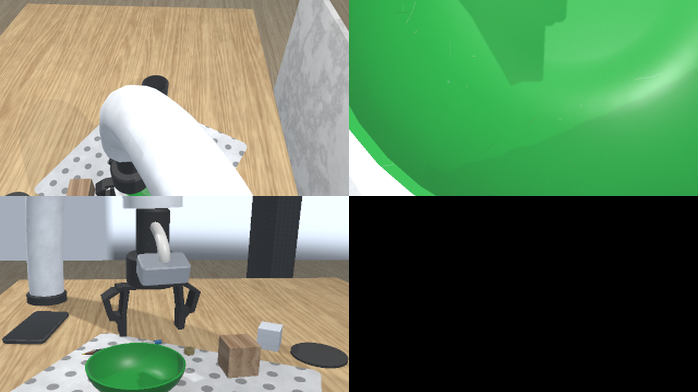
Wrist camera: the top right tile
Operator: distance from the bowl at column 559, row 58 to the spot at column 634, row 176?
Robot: Approximately 3.8cm.
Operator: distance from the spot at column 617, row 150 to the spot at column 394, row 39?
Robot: Approximately 6.9cm.
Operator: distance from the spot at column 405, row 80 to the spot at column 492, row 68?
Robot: Approximately 2.7cm.
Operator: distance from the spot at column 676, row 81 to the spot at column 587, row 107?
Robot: Approximately 2.5cm.
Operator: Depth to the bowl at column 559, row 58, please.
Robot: Depth: 15.7cm.
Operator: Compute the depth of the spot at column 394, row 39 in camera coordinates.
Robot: Estimated at 13.9cm.
